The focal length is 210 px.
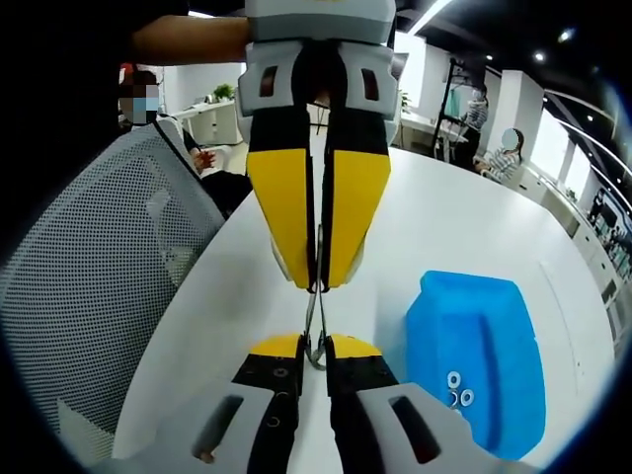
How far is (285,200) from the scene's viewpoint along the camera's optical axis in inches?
2.53

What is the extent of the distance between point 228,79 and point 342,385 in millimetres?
4598

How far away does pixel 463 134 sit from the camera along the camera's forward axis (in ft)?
5.07

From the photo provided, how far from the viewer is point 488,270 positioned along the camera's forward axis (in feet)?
0.72

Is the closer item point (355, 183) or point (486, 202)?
point (355, 183)

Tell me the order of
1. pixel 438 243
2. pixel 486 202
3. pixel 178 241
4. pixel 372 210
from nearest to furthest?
pixel 372 210
pixel 178 241
pixel 438 243
pixel 486 202

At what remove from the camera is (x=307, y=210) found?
64 millimetres

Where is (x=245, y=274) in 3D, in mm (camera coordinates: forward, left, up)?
(195, 71, -32)

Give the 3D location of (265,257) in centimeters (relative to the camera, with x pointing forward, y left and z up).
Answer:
(21.4, 5.5, -1.6)

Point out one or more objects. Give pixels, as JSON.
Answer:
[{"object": "tweezers", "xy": [316, 307]}]

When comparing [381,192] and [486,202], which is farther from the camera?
[486,202]

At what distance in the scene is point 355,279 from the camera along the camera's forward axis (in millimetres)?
200

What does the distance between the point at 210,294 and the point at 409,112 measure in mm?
3460

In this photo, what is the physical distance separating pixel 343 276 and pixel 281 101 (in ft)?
0.23

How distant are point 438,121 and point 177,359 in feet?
6.53

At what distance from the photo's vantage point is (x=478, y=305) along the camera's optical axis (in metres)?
0.16

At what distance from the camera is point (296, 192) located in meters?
0.06

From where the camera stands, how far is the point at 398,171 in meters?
0.43
